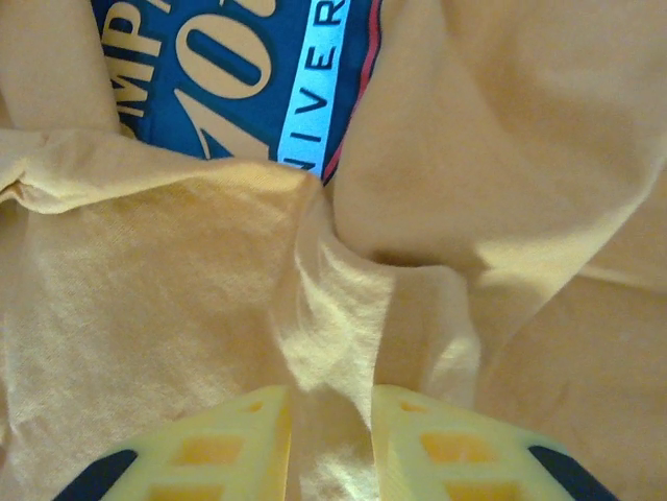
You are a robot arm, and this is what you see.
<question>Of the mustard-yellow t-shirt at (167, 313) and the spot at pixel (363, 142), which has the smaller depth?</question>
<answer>the spot at pixel (363, 142)</answer>
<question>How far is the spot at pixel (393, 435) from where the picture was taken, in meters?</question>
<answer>0.074 m, roughly.</answer>
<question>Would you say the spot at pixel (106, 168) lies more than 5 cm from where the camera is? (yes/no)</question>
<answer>yes</answer>
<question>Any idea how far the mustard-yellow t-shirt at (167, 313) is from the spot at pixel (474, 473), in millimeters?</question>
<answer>~115 mm</answer>
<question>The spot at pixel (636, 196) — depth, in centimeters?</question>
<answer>Approximately 12.4 cm.</answer>
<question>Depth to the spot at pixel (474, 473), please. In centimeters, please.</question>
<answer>Its depth is about 6.1 cm.</answer>
